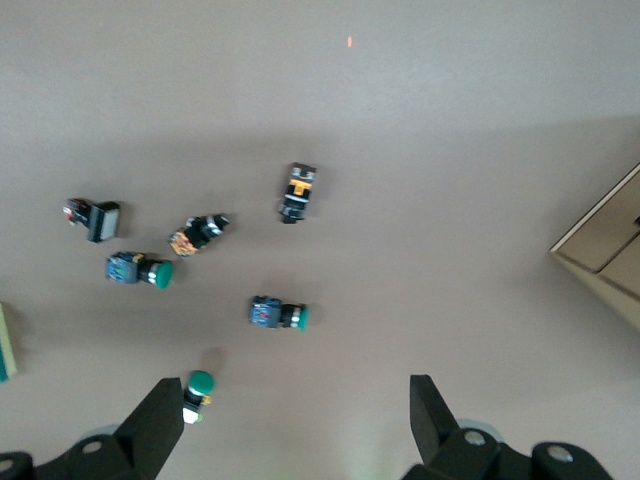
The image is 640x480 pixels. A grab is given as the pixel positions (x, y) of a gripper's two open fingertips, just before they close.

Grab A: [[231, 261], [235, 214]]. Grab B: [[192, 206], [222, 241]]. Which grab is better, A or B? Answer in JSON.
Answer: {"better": "B", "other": "slips"}

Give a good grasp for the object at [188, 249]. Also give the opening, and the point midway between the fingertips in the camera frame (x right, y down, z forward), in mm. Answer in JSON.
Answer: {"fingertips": [[185, 212], [215, 246]], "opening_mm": 59, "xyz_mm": [-162, -16, 517]}

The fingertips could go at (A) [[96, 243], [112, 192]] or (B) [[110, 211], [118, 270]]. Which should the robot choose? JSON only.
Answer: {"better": "A", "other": "finger_hits_object"}

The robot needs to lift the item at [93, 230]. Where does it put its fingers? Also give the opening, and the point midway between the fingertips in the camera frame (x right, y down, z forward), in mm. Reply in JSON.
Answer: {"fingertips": [[94, 246], [103, 186]], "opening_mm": 86, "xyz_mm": [-297, -32, 509]}

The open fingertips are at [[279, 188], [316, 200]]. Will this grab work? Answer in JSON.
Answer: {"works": true}

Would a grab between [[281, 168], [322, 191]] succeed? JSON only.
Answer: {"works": true}

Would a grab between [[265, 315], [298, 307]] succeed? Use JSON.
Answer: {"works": false, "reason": "too_narrow"}

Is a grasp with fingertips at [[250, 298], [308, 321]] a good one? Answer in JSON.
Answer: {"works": true}

